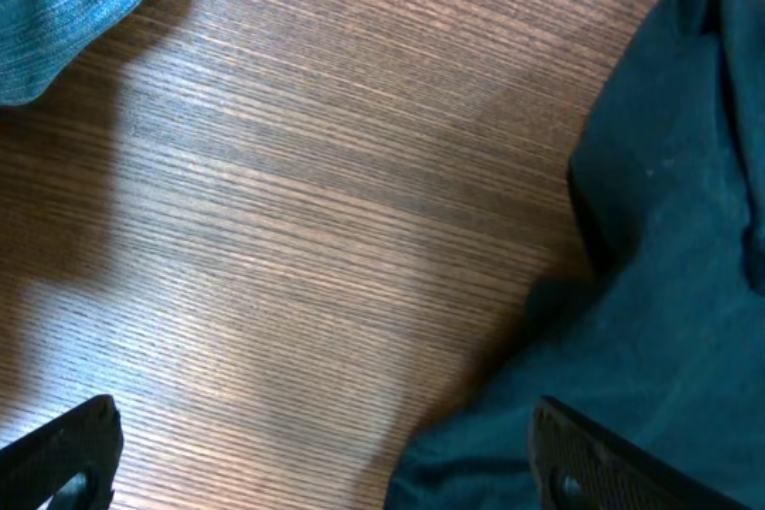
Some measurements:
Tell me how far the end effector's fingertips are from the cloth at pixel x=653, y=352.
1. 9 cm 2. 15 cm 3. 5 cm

2

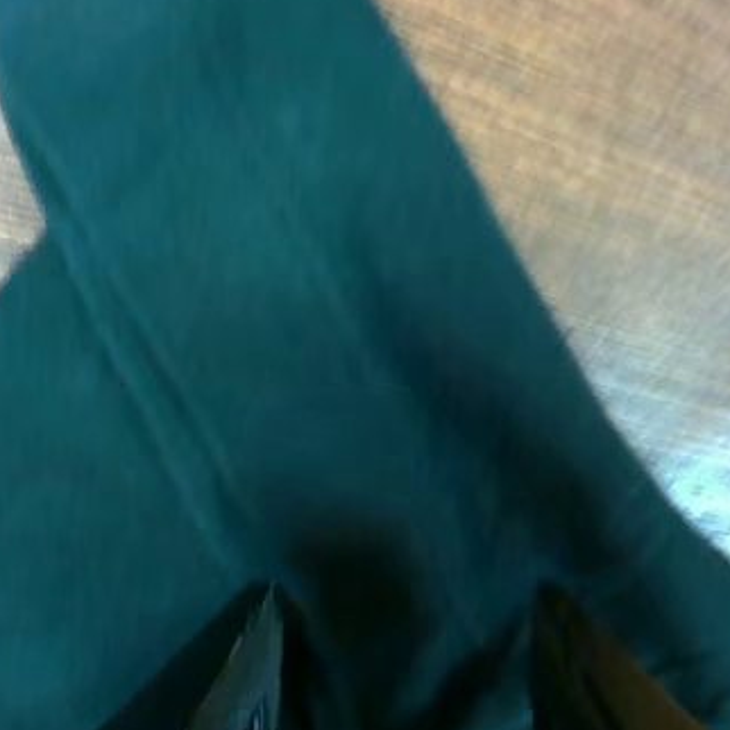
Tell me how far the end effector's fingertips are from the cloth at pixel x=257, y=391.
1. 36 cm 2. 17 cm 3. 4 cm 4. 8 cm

3

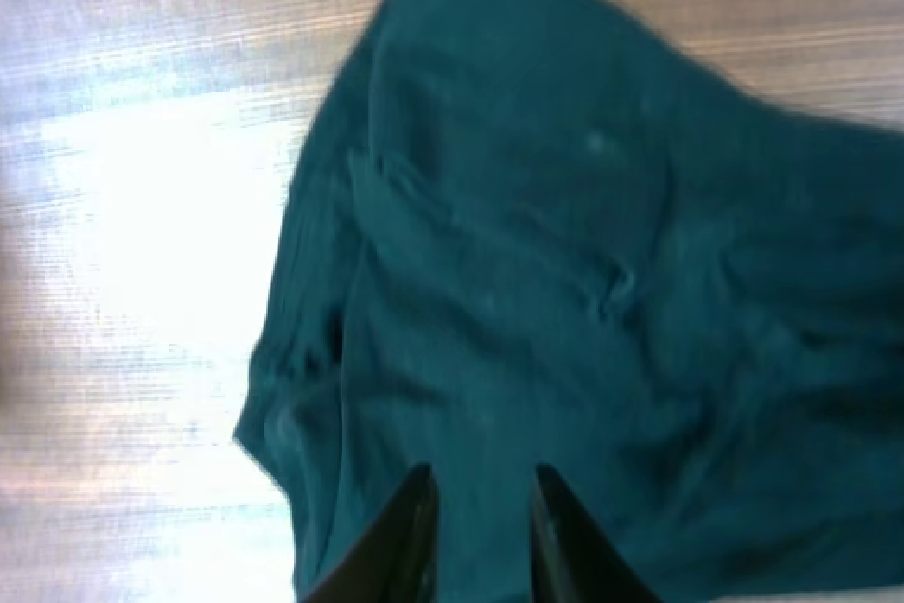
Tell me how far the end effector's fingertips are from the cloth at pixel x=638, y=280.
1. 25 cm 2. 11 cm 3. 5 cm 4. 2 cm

2

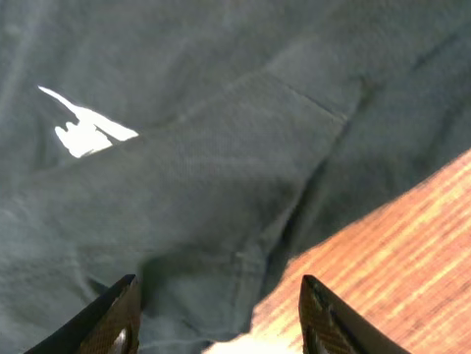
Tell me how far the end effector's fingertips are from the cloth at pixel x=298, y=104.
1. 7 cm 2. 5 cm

1

